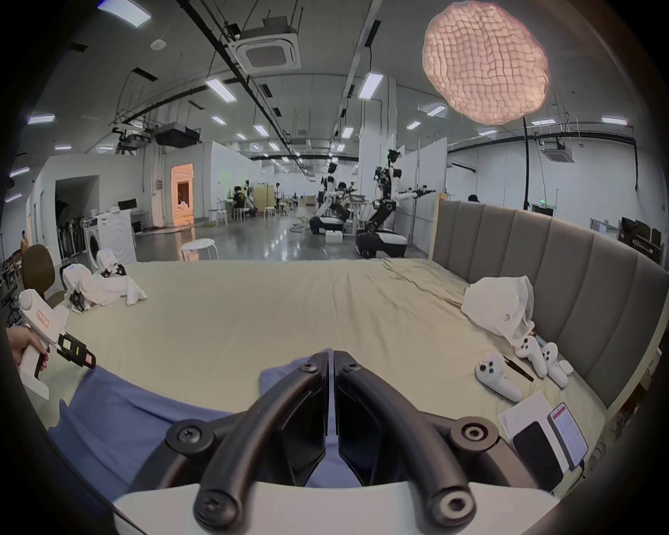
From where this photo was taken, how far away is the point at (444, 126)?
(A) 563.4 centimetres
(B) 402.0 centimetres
(A)
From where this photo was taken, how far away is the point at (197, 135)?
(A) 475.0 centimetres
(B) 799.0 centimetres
(A)
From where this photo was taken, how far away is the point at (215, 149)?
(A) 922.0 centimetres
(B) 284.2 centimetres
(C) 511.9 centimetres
(C)
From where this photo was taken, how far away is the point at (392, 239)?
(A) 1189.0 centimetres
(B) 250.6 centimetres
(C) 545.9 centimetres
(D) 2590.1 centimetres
(B)
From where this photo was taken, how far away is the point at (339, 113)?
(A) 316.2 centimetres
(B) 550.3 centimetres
(B)
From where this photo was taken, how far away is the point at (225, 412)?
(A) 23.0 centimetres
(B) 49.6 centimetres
(A)
